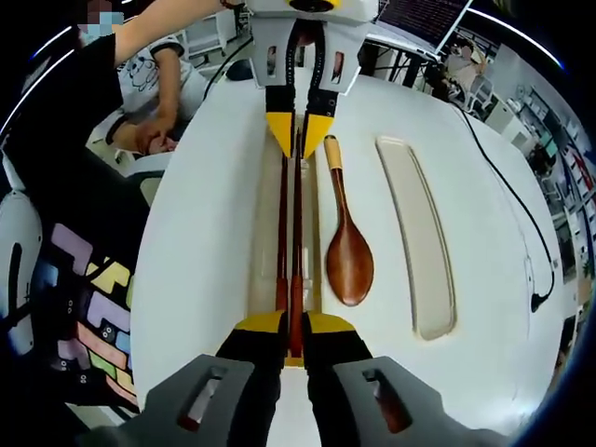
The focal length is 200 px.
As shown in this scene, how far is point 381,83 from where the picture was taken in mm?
323

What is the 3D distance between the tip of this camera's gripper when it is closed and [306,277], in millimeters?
25

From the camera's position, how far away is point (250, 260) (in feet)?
0.505

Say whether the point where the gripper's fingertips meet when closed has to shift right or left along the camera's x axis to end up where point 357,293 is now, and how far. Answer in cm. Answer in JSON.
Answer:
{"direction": "right", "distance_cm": 3.6}

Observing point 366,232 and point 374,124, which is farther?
point 374,124

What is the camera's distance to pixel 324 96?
0.418 ft

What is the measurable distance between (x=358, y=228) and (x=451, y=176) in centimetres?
18.5

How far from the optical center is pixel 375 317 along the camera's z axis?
137 mm

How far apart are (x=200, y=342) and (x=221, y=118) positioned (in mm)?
267

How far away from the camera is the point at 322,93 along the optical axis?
0.412ft

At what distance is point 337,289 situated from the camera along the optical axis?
14.2 centimetres

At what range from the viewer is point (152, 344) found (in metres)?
0.115

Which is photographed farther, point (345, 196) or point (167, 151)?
point (167, 151)

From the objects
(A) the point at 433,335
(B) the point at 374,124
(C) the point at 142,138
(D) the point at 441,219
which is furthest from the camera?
(C) the point at 142,138

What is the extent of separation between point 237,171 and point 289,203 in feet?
0.216

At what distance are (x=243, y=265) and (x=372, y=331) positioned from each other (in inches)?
4.64

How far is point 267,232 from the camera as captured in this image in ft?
0.536

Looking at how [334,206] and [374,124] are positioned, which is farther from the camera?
[374,124]

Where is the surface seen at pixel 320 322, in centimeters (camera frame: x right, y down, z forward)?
(1.3, 5.0, 9.1)

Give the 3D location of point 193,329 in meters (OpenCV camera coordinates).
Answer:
(-0.082, 0.085, 0.127)

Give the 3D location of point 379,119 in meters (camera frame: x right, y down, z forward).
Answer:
(0.126, -0.156, 0.249)

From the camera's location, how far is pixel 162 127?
339 mm

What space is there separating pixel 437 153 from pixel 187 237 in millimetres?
342

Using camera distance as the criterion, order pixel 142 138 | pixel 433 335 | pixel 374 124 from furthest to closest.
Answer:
1. pixel 142 138
2. pixel 374 124
3. pixel 433 335

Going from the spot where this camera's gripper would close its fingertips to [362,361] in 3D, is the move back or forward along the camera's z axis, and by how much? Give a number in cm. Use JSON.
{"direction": "back", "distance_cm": 7.3}

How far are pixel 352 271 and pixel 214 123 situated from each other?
24.8cm

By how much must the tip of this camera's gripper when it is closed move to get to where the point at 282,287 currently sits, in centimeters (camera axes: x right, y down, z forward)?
(-2.1, -0.9, 1.2)
